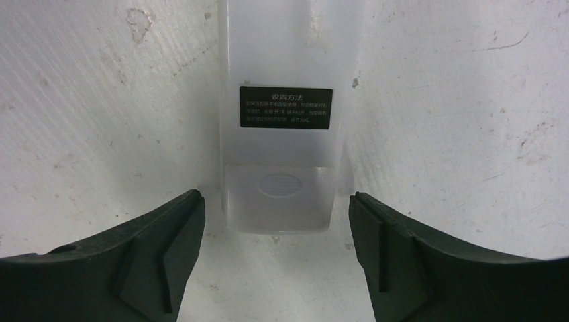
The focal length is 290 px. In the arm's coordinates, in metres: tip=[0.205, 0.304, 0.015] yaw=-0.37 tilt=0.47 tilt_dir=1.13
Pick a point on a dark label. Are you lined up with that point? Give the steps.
Dark label: pixel (277, 107)
Going straight down, the gripper lands at: (276, 196)
Offset right in the image ≈ 0.001 m
Offset up in the image ≈ 0.048 m
Image right, in the arm's axes = (cos(yaw), sin(yaw)) = (cos(-0.37), sin(-0.37)) = (0.932, -0.362)
Image up, in the arm's axes = (-sin(yaw), cos(yaw)) = (0.362, 0.932)
Move = offset right · image right + offset up · image up = 0.001 · (0.932, -0.362) + 0.048 · (0.362, 0.932) = (0.018, 0.044) m
New position = tip + move = (0.205, 0.304) + (0.018, 0.044) = (0.223, 0.348) m
Distance to move = √(0.018² + 0.044²) = 0.048 m
Lined up (within 0.02 m)? 0.048 ≥ 0.02, so no
